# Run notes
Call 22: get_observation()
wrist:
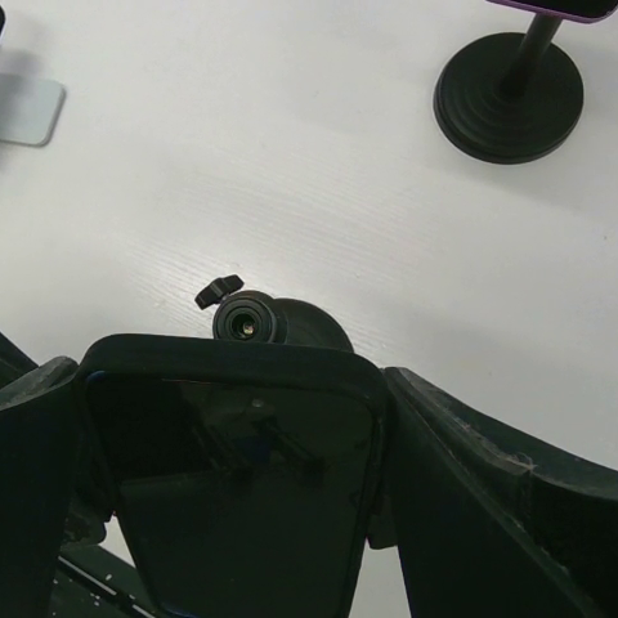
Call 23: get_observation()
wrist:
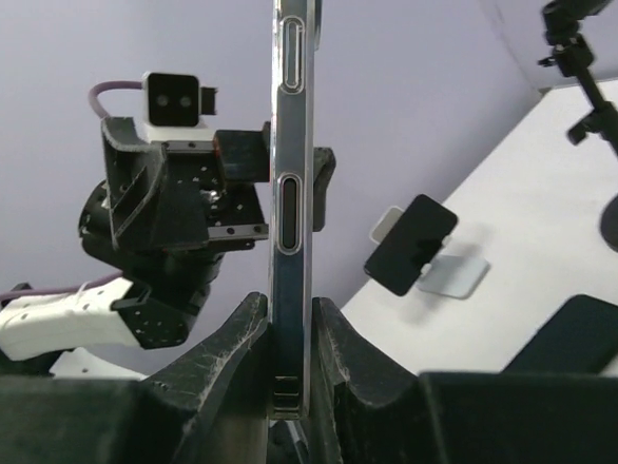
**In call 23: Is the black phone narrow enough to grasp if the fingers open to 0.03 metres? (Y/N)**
N.

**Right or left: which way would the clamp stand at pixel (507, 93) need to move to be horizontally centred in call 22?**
Left.

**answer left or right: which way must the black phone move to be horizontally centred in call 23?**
Left.

